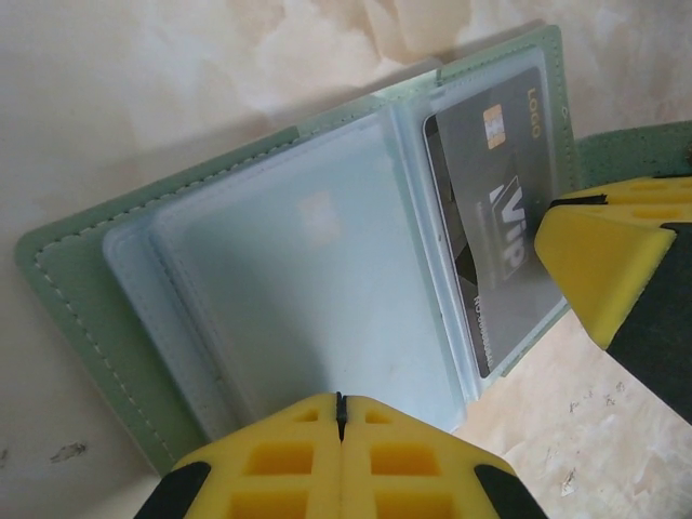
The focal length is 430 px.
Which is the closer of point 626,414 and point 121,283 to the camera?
point 121,283

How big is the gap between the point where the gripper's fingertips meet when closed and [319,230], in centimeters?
4.2

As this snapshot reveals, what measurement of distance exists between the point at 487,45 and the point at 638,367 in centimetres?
9.8

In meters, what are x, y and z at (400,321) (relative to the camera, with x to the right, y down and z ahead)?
(0.016, 0.015, 0.112)

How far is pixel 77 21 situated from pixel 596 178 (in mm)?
165

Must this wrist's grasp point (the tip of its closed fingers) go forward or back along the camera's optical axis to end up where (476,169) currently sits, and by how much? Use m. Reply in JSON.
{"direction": "forward", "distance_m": 0.026}

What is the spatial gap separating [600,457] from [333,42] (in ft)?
0.78

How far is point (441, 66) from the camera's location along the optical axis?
115 millimetres

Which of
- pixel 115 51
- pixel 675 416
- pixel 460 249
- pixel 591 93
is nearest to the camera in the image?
pixel 115 51

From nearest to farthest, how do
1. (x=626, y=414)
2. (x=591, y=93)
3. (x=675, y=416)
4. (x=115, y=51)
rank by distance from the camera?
(x=115, y=51) → (x=591, y=93) → (x=626, y=414) → (x=675, y=416)

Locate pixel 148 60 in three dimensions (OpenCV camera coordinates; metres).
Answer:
(-0.035, -0.037, 0.077)

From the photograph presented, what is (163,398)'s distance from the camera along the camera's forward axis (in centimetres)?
8.5

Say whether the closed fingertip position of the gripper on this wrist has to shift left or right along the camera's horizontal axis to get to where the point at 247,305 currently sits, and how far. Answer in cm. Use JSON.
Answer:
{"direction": "left", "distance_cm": 1.9}

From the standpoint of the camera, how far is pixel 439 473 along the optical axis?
64 mm

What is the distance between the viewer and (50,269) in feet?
0.24

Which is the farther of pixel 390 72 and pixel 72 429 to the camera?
pixel 390 72

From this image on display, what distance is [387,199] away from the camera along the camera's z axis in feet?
0.34

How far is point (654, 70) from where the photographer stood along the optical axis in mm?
187

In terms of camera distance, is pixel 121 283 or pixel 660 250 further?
pixel 660 250

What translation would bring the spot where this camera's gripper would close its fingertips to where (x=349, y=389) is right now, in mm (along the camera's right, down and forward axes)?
(2, -3, 12)

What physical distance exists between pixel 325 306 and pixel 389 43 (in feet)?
0.22

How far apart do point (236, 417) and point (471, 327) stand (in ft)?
0.24

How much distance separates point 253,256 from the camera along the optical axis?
0.09m

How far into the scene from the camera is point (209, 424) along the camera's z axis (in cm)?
8.7

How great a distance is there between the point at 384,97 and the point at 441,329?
64 mm

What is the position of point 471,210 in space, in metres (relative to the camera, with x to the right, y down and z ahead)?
(0.038, -0.015, 0.121)

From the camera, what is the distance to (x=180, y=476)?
60 millimetres
